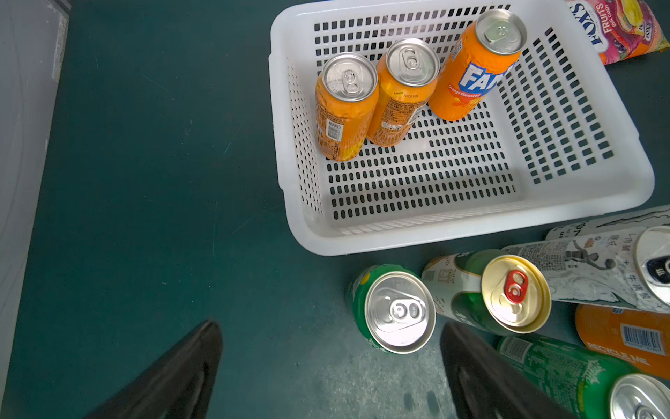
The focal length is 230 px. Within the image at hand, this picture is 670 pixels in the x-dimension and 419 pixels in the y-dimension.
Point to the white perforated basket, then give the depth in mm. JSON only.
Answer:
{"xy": [470, 230], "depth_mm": 203}

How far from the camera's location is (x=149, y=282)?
11.30 inches

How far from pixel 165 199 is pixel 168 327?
0.149m

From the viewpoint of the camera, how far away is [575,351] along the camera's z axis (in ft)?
0.667

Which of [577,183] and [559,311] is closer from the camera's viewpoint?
[577,183]

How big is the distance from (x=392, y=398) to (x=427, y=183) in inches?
9.64

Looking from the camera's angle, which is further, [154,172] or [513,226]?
[154,172]

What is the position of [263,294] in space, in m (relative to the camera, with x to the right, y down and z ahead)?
(-0.082, 0.105, 0.286)

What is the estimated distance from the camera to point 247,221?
1.011 feet

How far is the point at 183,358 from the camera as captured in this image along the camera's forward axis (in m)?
0.076

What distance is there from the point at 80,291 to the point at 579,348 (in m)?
0.527

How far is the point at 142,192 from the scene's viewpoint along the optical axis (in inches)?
12.45

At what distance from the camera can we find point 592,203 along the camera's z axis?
0.213 m

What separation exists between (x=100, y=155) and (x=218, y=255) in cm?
22.2

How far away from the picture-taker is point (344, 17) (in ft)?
0.907

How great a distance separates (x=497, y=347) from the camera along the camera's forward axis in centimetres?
27.1

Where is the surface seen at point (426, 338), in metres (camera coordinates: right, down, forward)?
(0.071, 0.094, 0.174)
